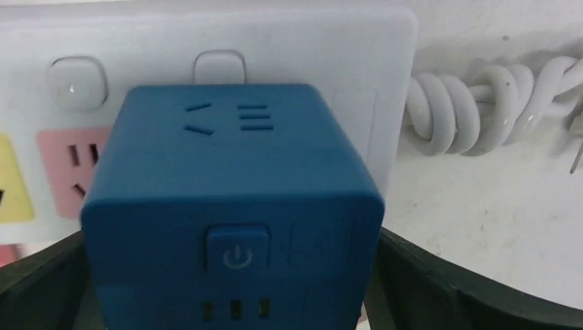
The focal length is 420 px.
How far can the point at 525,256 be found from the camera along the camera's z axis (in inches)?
9.26

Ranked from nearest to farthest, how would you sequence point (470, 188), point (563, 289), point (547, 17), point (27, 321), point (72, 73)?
point (27, 321), point (72, 73), point (547, 17), point (470, 188), point (563, 289)

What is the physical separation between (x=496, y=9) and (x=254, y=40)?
0.319 feet

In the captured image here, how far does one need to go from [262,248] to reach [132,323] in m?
0.037

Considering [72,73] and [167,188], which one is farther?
[72,73]

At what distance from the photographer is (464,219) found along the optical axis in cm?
21.4

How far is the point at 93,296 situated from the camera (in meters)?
0.118

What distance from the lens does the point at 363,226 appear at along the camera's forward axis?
0.093 metres

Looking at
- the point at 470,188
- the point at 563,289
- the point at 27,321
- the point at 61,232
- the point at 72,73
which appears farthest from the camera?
the point at 563,289

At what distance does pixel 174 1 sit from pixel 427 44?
95mm

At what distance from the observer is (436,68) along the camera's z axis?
0.564 ft

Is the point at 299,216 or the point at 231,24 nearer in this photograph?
the point at 299,216

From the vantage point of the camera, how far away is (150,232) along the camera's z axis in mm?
84

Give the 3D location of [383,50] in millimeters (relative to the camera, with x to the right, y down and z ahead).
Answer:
(28, -36, 136)

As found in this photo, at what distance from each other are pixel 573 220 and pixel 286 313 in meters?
0.193

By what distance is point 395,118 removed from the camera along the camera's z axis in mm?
148

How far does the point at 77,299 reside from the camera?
0.109 meters

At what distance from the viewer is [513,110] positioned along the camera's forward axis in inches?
6.37

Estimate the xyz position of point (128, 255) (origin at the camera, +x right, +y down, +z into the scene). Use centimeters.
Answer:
(-3.5, 1.9, 8.5)

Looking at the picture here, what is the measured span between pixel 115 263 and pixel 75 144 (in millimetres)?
59

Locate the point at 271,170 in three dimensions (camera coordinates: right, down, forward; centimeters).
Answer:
(-0.5, 0.1, 9.2)

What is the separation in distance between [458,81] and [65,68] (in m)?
0.134

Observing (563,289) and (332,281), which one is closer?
(332,281)
